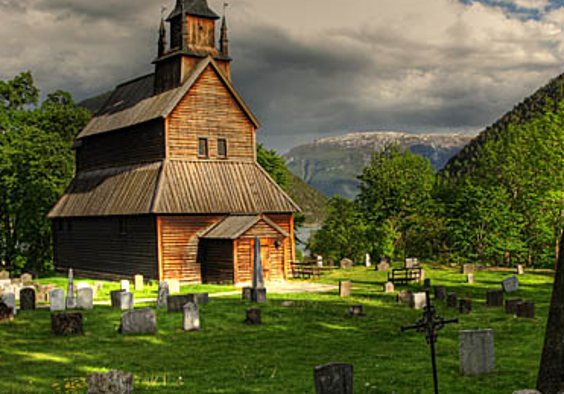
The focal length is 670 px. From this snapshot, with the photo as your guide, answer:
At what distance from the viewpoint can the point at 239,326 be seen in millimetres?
19205

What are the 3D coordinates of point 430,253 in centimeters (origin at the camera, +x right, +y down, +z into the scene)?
(923, 349, 4056)

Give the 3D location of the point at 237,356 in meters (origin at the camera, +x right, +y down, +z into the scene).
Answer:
(-0.96, 3.54, 14.74)

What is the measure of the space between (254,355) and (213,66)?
2334 centimetres

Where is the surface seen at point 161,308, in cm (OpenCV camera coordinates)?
(-396, 370, 2234)

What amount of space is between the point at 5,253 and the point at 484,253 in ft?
94.5

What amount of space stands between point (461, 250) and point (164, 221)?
54.6 feet

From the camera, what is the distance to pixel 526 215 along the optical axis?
34.8 meters

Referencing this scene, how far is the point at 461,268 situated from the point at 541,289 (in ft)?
32.7

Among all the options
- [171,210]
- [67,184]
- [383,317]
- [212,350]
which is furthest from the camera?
[67,184]

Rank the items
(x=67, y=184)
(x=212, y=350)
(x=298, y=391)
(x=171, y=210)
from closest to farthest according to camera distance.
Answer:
(x=298, y=391), (x=212, y=350), (x=171, y=210), (x=67, y=184)

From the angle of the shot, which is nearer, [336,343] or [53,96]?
[336,343]

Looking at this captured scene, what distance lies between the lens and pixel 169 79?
39561 millimetres

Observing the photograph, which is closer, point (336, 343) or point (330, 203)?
point (336, 343)

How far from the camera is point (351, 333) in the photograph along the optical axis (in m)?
17.7

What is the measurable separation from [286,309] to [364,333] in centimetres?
495

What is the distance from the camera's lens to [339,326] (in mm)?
18964

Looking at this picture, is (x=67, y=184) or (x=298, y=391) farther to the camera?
(x=67, y=184)

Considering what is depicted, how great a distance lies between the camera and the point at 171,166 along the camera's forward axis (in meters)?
34.3

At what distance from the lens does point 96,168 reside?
40454 millimetres

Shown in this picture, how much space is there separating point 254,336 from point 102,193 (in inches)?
869

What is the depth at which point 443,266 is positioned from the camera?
3949cm

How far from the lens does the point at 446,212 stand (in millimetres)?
41994
